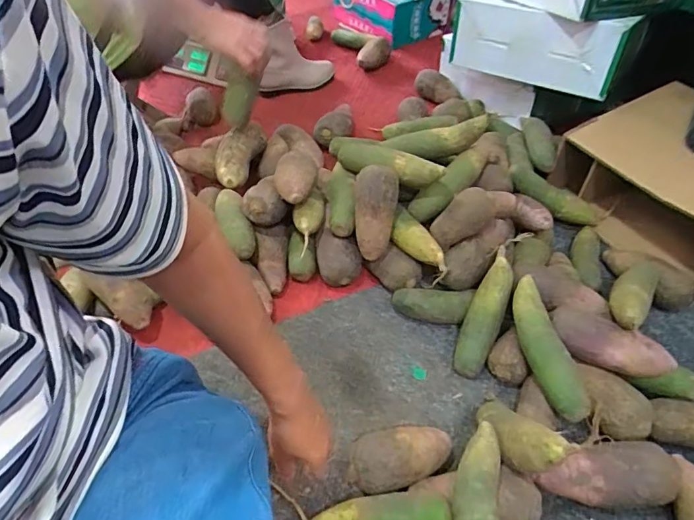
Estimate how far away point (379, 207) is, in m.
0.778
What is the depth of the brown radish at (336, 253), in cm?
84.8
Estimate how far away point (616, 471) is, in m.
0.574
